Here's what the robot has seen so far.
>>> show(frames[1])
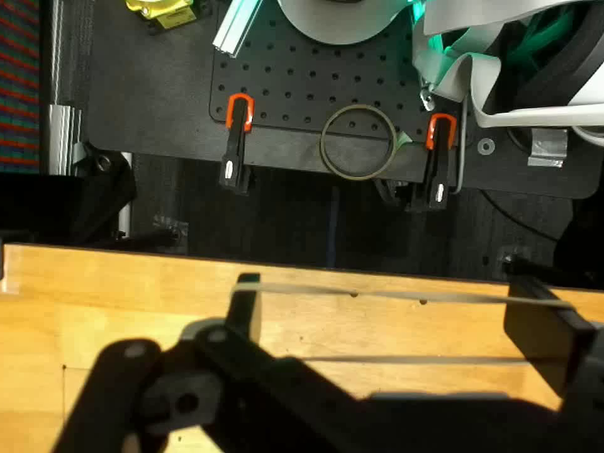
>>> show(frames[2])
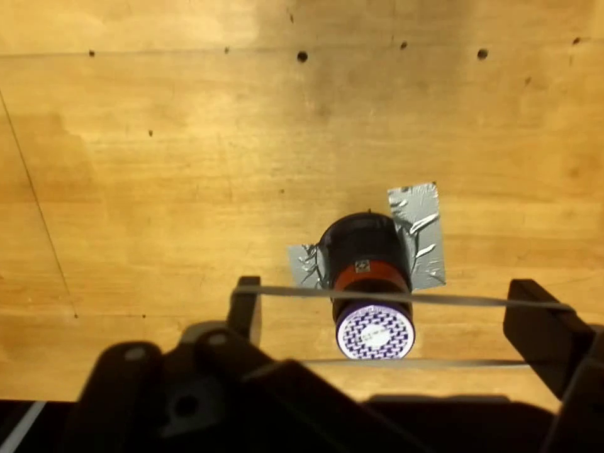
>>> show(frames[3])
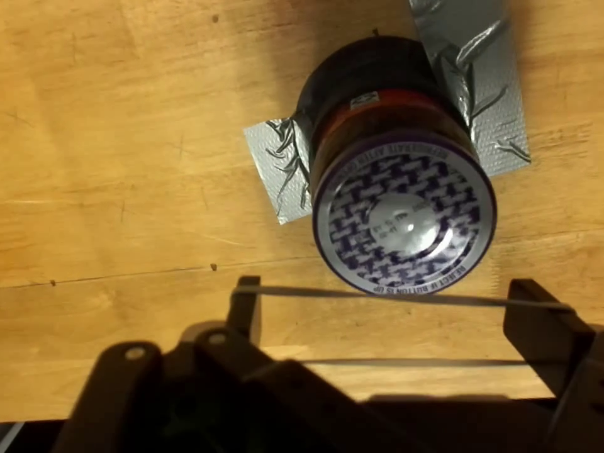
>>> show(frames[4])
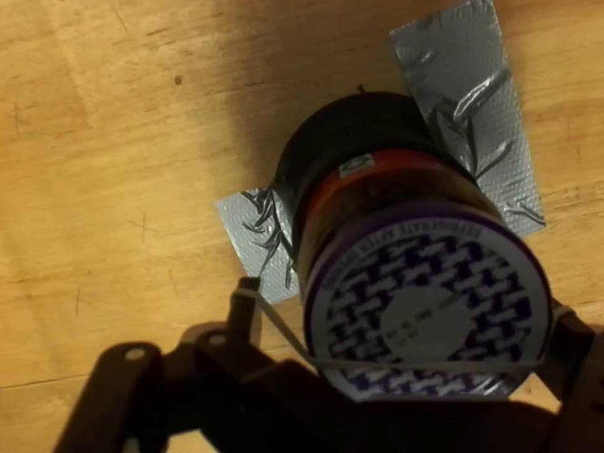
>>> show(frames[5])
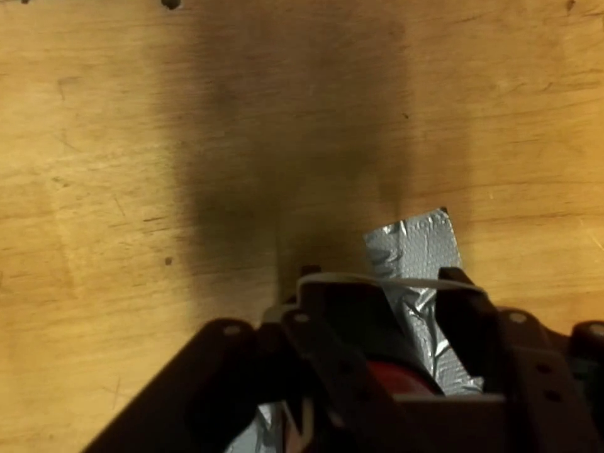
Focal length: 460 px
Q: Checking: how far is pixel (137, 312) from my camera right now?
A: Maybe 25.8 cm.
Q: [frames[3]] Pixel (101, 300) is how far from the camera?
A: About 37.3 cm from the camera.
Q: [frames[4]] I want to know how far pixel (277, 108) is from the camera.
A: 24.1 cm, roughly.
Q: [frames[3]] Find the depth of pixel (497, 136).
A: 28.7 cm from the camera.
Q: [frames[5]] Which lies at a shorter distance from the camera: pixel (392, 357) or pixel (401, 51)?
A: Pixel (392, 357), by the look of it.
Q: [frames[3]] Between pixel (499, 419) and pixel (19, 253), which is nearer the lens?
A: Going with pixel (499, 419).
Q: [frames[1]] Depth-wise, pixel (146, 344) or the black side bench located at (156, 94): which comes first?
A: It looks like pixel (146, 344) is nearer.
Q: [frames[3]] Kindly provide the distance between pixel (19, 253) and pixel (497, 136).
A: Looks like 35.8 cm.
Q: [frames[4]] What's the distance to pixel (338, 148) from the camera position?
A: Around 18.9 cm.
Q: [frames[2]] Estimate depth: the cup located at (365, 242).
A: Roughly 45.6 cm from the viewpoint.
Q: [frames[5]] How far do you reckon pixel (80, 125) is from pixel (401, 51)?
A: approx 17.1 cm
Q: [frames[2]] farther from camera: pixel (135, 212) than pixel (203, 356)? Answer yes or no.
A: yes
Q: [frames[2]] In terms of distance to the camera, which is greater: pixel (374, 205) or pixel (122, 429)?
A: Pixel (374, 205).
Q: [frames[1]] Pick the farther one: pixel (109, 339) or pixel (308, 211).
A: The farther one is pixel (308, 211).
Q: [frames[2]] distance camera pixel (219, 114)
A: It's roughly 45.3 cm from the lens.
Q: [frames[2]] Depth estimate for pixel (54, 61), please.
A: 44.0 cm, roughly.
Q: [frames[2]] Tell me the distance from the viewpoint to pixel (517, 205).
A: About 47.6 cm from the camera.
